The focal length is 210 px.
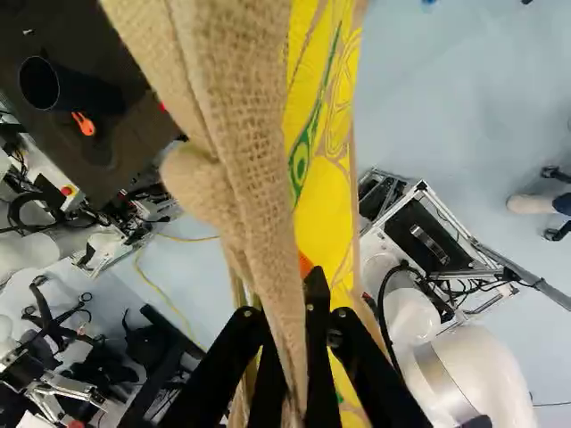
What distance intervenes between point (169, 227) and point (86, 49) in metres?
0.992

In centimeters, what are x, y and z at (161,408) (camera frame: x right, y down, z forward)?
(-115.7, 164.7, 183.4)

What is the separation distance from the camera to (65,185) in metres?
0.738

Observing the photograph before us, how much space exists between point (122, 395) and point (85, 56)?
2596 millimetres

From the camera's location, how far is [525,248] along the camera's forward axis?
119.7 cm

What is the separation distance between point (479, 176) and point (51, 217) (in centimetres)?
187.0

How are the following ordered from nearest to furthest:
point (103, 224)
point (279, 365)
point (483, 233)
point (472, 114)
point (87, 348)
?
1. point (279, 365)
2. point (103, 224)
3. point (472, 114)
4. point (483, 233)
5. point (87, 348)

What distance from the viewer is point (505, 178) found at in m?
1.086

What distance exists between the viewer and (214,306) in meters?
1.504

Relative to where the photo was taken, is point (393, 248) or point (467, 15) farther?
point (467, 15)

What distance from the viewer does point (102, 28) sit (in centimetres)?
45.9

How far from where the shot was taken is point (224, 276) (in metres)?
1.418

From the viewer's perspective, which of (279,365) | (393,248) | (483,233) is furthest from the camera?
(483,233)

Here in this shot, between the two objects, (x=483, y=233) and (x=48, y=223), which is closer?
(x=48, y=223)

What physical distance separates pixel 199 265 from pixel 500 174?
180.7 cm

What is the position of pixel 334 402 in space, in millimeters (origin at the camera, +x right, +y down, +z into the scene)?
(16, 71, 83)

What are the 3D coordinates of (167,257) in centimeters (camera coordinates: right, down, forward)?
(-82.3, 22.4, 139.2)

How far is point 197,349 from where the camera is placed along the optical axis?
1.648 metres

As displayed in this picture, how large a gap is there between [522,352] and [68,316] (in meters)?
3.258

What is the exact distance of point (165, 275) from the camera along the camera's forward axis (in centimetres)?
144.5

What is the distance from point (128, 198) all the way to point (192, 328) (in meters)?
1.176

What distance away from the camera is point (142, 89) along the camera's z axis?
1.634 feet
